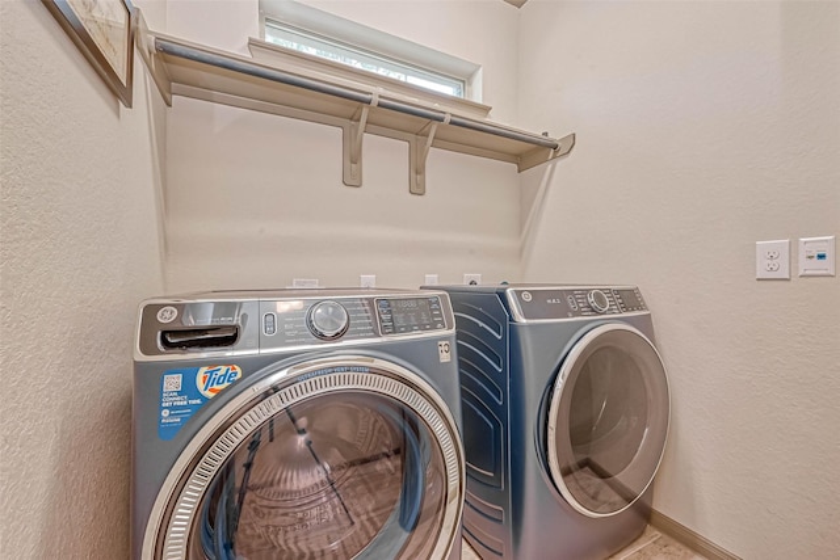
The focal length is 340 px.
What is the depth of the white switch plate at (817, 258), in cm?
92.0
